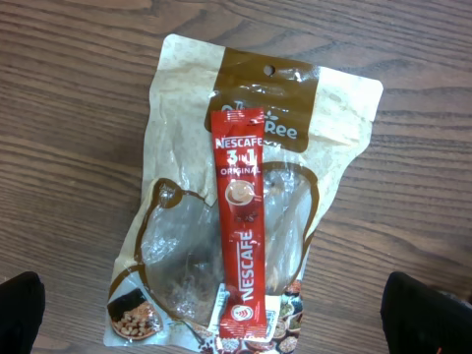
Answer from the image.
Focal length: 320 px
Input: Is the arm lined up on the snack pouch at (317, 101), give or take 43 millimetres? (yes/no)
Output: no
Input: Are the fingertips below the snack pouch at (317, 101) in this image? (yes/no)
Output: yes
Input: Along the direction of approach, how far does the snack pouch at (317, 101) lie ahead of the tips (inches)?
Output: 5.8 inches
